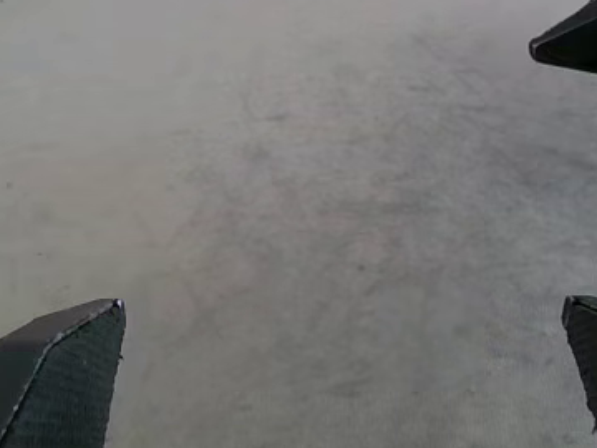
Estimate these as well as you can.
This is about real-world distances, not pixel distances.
1. How far from the point at <456, 266> is the point at <176, 244>? Reply in plain English.
The distance is about 0.079 meters.
2. Check which of the point at <291, 67> and the point at <456, 266> is farther from the camera. Reply in plain English.
the point at <291, 67>
3. As seen in the photo, which lies farther from the camera: the point at <42, 188> or the point at <327, 82>? Reply in plain English.
The farther one is the point at <327, 82>.
